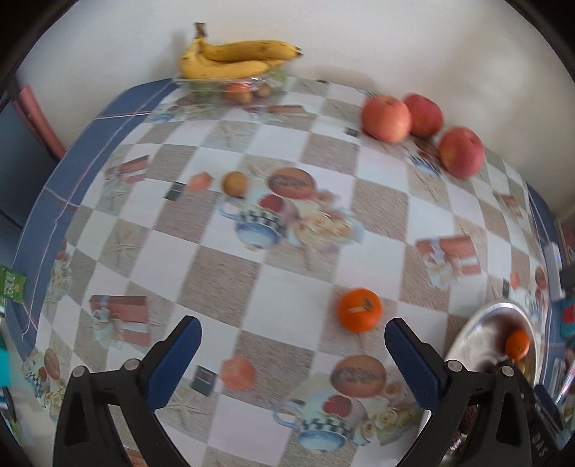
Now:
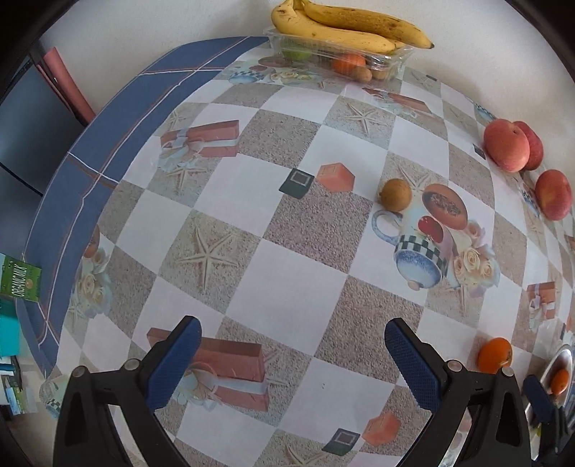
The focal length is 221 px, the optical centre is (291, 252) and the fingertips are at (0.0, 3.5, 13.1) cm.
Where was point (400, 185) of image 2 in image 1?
[230, 175]
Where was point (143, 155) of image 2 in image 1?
[93, 186]
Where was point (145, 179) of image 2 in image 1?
[94, 202]
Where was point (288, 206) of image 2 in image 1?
[166, 206]
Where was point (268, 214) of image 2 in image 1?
[155, 214]
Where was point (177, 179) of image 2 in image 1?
[111, 200]
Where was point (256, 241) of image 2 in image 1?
[148, 231]
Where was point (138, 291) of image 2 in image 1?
[86, 274]
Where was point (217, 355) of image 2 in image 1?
[123, 307]
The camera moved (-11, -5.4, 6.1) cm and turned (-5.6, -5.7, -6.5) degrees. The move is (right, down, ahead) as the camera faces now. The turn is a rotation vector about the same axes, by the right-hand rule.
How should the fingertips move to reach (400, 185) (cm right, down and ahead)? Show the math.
Same point in image 1: (230, 175)
Lens distortion: too large to triangulate
Depth by eye ~ 14.2 cm
Right of the camera ~ 8.0 cm
Down from the camera ~ -4.9 cm
Offset = (right, down, depth) - fingertips = (8.0, -4.9, 14.2) - (0.0, 3.5, 13.1) = (8.0, -8.4, 1.1) cm
If I closed now, would that point be between the fingertips? no
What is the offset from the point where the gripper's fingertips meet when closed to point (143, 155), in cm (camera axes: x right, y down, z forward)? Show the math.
Same point in image 1: (93, 186)
Lens distortion: too large to triangulate
Depth by eye ~ 19.3 cm
Right of the camera ~ -16.9 cm
Down from the camera ~ -11.2 cm
Offset = (right, down, depth) - fingertips = (-16.9, -11.2, 19.3) - (0.0, 3.5, 13.1) = (-16.9, -14.7, 6.2) cm
If I closed now, would that point be between the fingertips? no
